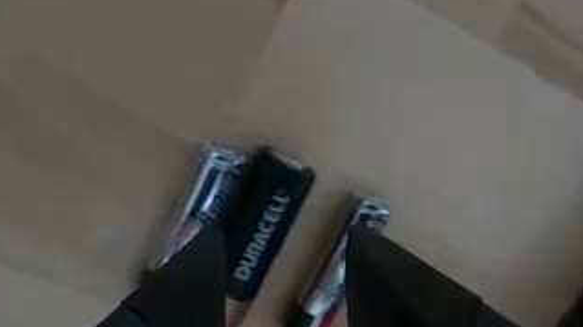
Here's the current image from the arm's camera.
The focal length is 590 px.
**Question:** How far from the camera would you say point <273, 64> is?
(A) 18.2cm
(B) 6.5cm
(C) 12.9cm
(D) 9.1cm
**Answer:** (C)

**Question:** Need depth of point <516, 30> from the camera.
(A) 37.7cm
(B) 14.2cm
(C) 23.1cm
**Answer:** (B)

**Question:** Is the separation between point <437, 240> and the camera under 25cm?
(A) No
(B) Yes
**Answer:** (B)

